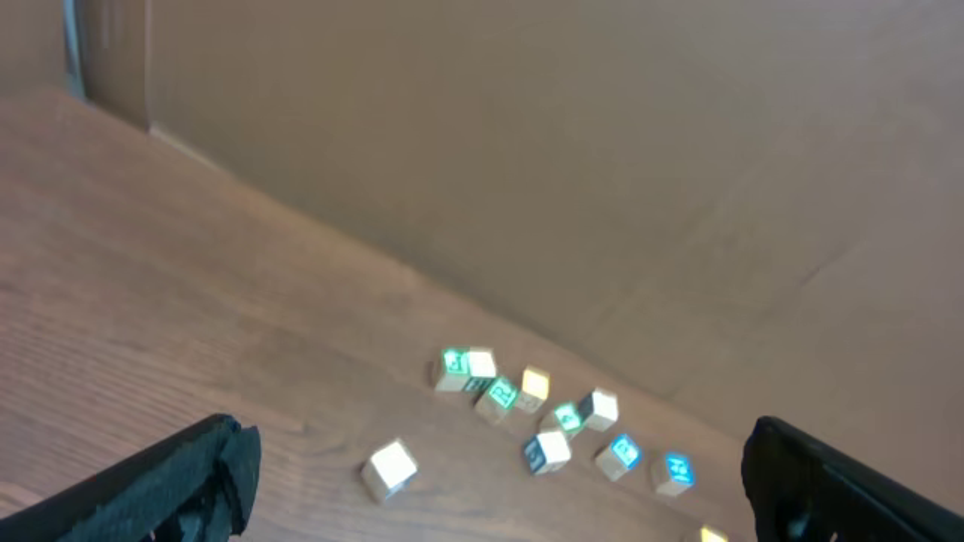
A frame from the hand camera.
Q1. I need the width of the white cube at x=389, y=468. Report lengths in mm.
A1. Best guess: 43 mm.

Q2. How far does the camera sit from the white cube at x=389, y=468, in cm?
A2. The depth is 39.8 cm.

